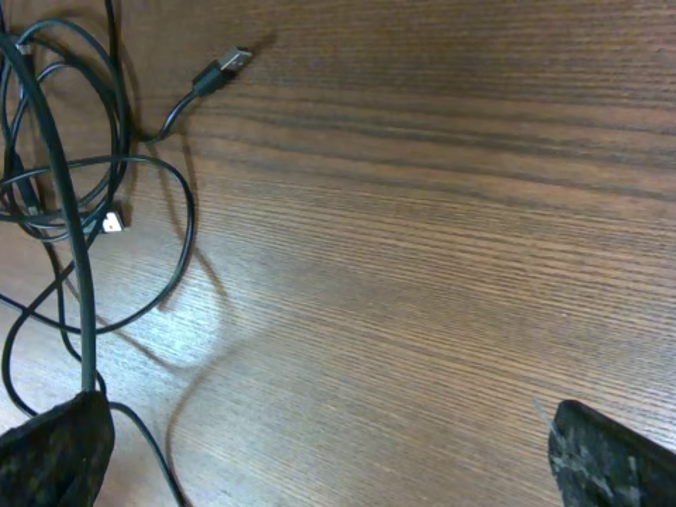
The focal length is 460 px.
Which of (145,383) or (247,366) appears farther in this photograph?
(145,383)

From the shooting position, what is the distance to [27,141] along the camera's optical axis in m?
0.309

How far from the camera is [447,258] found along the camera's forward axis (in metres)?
0.186

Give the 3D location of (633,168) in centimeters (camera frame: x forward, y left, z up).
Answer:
(15.2, -9.8, 2.8)

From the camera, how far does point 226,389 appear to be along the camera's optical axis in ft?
0.848

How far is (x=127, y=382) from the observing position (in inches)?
11.83

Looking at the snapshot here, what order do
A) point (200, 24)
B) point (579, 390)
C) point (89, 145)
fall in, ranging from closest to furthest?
point (579, 390)
point (200, 24)
point (89, 145)

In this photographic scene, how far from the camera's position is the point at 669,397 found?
158 mm

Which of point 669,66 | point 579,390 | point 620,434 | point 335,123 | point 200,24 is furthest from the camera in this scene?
point 200,24

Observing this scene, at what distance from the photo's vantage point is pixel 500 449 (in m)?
0.189

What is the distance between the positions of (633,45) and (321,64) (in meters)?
0.116

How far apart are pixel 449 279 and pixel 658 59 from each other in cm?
10.1

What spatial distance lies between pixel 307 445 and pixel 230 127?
6.58 inches

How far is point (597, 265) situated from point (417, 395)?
9.1cm

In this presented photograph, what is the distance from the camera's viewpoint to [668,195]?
0.487 ft

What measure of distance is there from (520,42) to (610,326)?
4.17 inches

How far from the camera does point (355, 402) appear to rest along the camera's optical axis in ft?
0.718

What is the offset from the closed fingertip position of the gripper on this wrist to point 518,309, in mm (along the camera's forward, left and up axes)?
(82, -71, 13)

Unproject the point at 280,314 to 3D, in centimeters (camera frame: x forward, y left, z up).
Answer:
(23.1, 2.9, -3.1)

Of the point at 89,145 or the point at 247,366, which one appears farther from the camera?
the point at 89,145

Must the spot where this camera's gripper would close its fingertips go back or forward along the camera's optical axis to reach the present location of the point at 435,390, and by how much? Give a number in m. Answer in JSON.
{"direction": "forward", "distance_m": 0.104}

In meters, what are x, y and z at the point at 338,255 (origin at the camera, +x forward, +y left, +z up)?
(0.210, 0.000, -0.001)

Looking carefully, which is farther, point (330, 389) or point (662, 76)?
point (330, 389)

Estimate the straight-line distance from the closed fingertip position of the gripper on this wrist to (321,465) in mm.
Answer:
159

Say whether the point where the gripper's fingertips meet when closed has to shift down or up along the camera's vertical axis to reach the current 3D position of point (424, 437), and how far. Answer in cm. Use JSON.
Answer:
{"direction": "down", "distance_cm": 4.8}

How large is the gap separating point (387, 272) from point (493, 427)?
0.254 ft

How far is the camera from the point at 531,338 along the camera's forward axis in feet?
0.578
